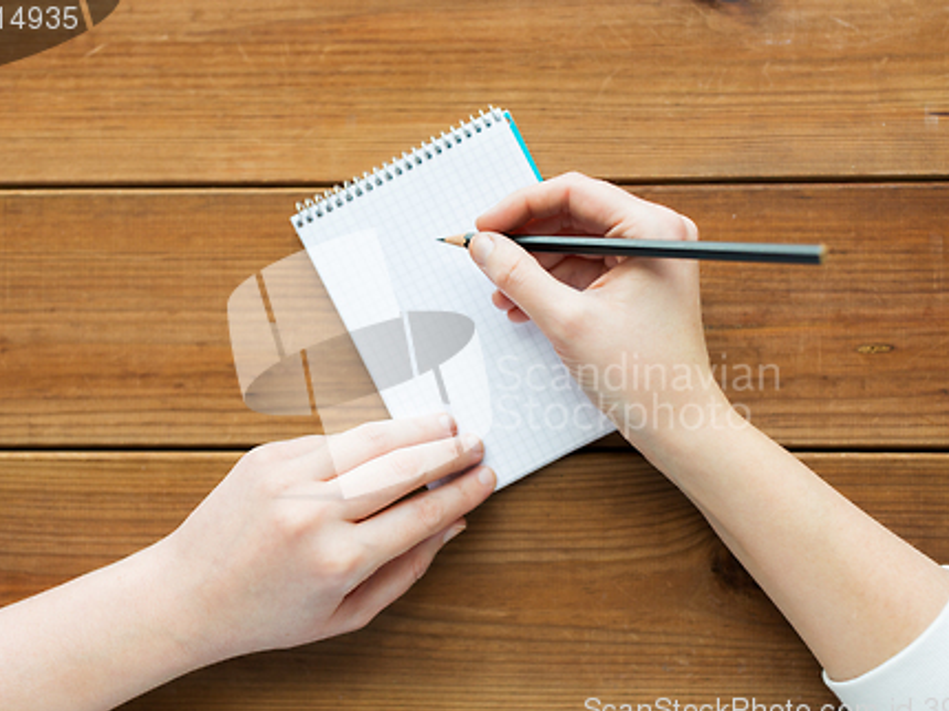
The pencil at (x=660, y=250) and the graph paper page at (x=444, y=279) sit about 12 cm from each other.
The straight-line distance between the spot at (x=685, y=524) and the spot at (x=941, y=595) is 11 cm.
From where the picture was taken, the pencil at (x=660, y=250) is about 35 cm away.
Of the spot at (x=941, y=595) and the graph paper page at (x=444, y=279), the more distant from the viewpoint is the graph paper page at (x=444, y=279).
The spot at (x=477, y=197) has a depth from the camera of 43 cm.
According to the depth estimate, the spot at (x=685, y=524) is 43 cm from the camera.
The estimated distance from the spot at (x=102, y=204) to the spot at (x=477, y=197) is 19 cm.
